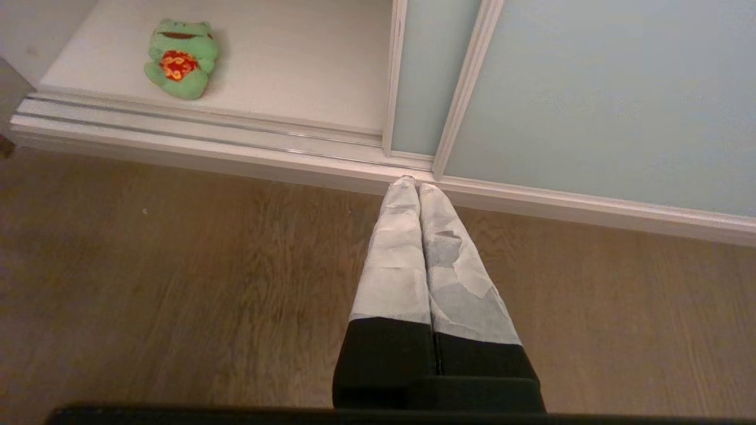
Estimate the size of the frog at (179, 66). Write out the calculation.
True size ≈ 15.2 cm
Edges: (172, 95), (190, 22)
Apparent size = √((190 - 172)² + (95 - 22)²) = 75 px
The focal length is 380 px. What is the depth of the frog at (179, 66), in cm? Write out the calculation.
Depth = focal length · true size / apparent size = 380 · 15.2 / 75 = 77.0 cm
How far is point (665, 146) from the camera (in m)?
0.572
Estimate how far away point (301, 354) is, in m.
0.645
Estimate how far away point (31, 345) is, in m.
0.626
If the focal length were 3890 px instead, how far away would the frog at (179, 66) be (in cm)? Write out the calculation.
Depth = focal length · true size / apparent size = 3890 · 15.2 / 75 = 788.4 cm
